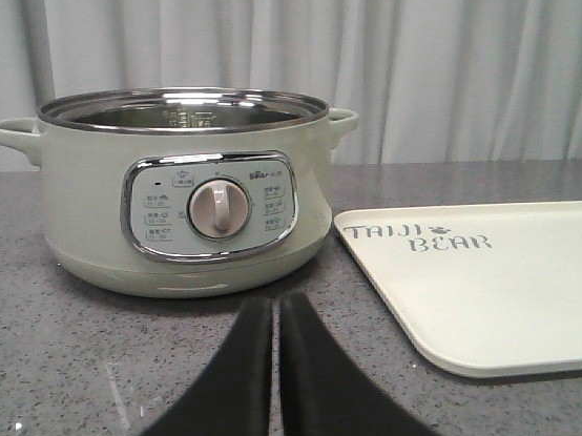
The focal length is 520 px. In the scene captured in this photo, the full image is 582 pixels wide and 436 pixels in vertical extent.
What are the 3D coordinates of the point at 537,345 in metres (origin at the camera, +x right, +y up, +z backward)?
(0.157, -0.081, -0.344)

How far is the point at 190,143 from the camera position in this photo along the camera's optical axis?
1.085ft

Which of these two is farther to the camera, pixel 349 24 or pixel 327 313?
pixel 349 24

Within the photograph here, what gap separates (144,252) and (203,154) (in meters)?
0.076

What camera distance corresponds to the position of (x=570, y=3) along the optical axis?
0.785 metres

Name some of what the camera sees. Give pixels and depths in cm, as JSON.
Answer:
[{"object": "pot", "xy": [184, 190], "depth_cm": 33.3}]

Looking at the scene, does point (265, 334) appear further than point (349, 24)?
No

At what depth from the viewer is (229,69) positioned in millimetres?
747

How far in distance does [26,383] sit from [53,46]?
20.52 inches

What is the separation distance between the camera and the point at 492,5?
770mm

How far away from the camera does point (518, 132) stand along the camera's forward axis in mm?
834

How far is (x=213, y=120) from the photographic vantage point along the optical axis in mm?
542

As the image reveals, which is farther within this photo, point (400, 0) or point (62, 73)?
point (400, 0)

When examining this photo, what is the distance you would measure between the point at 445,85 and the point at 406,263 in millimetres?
422

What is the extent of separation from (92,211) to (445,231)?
340 mm

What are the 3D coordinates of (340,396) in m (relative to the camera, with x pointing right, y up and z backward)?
(0.007, -0.026, -0.077)

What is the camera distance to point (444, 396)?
0.999 feet

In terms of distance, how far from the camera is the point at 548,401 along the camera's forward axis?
30.4cm
